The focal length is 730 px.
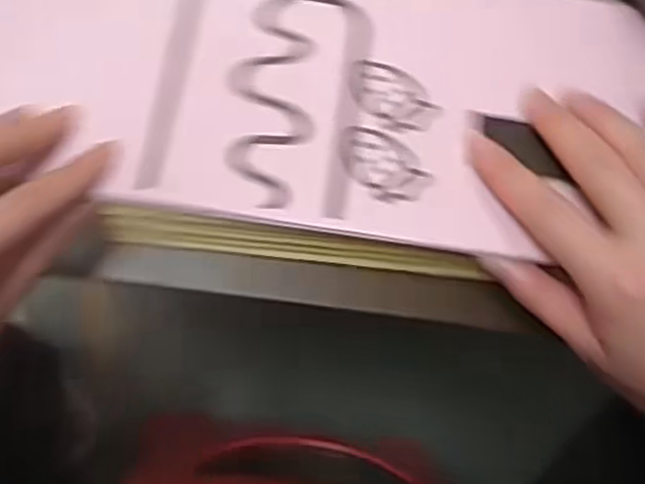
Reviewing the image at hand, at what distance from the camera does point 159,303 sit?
0.955 meters

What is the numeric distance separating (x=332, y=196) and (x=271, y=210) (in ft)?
0.095

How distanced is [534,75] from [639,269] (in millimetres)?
111

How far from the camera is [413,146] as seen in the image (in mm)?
353

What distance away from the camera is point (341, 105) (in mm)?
354

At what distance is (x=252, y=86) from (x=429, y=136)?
90 mm

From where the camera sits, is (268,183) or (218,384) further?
(218,384)

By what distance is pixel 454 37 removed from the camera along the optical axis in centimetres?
36.5

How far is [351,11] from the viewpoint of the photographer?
363mm

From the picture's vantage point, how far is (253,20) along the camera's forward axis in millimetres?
359

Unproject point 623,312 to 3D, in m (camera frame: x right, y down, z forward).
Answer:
(0.117, 0.026, 0.302)

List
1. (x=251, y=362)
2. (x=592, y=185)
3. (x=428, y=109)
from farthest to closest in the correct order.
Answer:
(x=251, y=362) > (x=428, y=109) > (x=592, y=185)

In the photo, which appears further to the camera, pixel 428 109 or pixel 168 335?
pixel 168 335

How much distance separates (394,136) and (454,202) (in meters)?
0.042

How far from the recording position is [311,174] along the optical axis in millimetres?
345

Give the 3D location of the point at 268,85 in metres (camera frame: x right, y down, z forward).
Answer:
(-0.027, -0.077, 0.353)

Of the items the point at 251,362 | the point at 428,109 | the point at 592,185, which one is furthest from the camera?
the point at 251,362

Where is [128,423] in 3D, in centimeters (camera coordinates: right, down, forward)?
(-24.5, 22.5, 95.2)

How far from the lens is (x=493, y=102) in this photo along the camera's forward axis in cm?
35.8

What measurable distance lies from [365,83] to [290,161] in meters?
0.055

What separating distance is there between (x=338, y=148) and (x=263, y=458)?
0.362 m

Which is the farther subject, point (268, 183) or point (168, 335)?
point (168, 335)

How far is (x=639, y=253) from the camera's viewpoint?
0.992 feet
